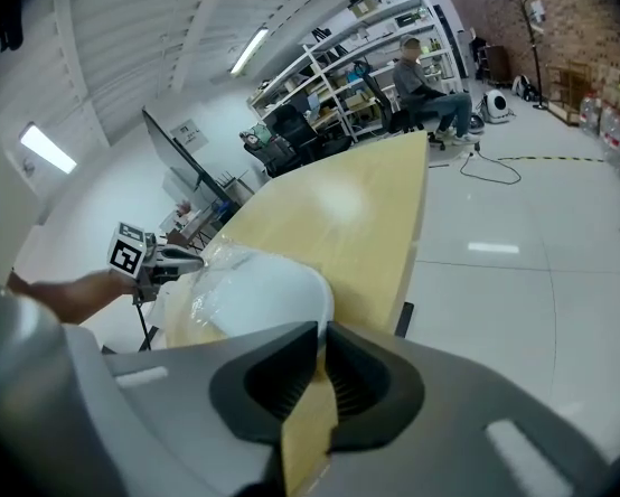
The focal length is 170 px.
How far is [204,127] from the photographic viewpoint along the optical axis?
7.891ft

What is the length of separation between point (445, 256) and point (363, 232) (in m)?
0.879

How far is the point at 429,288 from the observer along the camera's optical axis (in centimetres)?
71.6

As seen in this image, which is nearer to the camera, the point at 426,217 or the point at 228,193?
the point at 426,217

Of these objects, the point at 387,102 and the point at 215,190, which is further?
the point at 215,190

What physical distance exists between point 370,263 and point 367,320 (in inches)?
2.10

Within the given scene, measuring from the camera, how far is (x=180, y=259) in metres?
0.340

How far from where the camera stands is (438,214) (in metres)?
0.926

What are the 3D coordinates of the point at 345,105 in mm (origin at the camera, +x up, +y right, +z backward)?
(2492, 577, -2325)

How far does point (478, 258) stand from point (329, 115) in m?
2.646

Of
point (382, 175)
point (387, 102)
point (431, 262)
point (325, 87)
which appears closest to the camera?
point (382, 175)

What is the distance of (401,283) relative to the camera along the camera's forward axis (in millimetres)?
125

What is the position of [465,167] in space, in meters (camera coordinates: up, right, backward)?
(0.666, 1.290, -0.980)

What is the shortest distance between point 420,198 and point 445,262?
0.830 meters

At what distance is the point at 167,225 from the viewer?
1706 mm

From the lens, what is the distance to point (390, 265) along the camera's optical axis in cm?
13.7

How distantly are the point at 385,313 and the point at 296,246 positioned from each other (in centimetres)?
15.5

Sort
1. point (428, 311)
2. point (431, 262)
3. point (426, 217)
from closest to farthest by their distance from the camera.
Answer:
1. point (428, 311)
2. point (431, 262)
3. point (426, 217)

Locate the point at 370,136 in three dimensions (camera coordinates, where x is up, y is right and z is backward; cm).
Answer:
(202.3, 107.5, -253.1)

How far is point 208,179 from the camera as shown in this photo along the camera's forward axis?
5.068 ft

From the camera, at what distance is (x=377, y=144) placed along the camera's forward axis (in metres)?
0.322

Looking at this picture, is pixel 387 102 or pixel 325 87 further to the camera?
pixel 325 87

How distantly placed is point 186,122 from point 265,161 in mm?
1918
